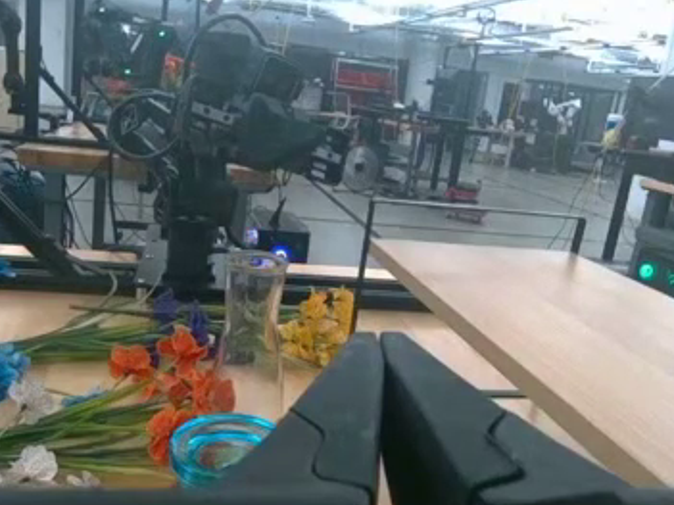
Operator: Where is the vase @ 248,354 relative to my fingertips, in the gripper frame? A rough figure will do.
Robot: The hand-frame displacement from the fingertips to the vase @ 248,354 is 7 centimetres to the left, 19 centimetres down and 35 centimetres forward.
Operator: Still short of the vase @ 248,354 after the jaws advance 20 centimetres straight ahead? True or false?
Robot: true
